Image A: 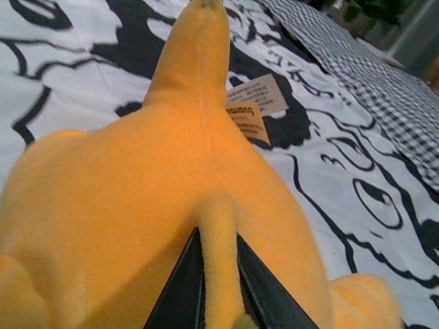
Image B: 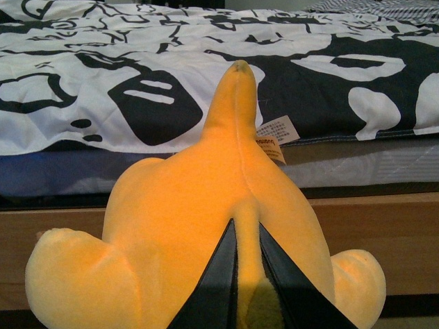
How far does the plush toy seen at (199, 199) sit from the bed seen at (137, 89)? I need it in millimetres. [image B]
181

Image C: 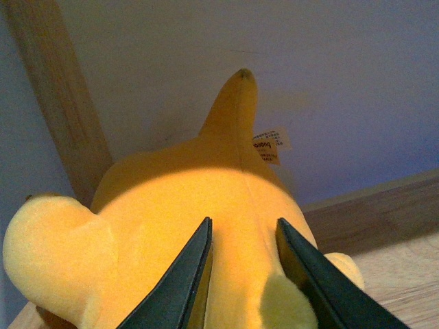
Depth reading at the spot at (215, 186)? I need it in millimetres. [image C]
122

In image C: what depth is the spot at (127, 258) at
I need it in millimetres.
110

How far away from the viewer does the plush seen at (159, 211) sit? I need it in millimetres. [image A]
114

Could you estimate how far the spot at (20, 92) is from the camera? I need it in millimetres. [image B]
242

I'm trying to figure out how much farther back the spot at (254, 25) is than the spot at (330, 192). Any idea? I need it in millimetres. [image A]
535

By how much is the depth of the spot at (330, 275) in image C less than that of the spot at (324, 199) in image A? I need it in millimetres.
386

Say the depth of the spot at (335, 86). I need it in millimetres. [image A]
874

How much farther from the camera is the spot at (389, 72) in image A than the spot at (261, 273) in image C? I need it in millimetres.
1038

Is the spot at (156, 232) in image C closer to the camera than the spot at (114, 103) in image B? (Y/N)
Y

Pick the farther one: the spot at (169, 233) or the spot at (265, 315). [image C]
spot at (169, 233)

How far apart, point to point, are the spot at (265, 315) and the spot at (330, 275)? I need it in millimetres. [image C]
19

